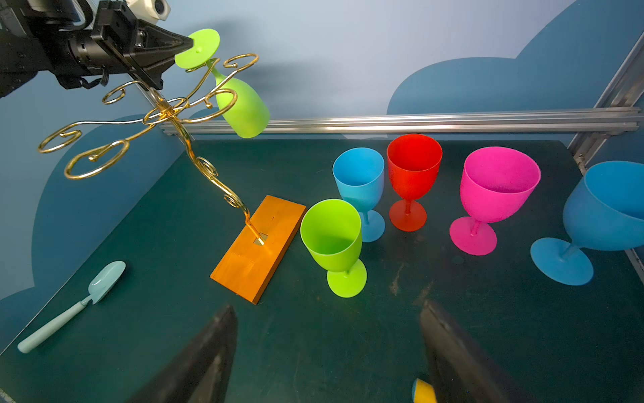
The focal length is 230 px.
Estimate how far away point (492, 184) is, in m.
0.354
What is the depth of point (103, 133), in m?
0.668
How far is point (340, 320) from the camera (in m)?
0.379
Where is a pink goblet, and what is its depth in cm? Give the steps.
Position in the image: (501, 174)
Edges: (454, 243), (516, 150)
Span in the image = √((516 - 454)² + (243 - 150)²) = 112 px
Actual span ≈ 17.9 cm
Distance from the camera = focal length × actual span / span in the image = 230 × 17.9 / 112 = 36.8 cm
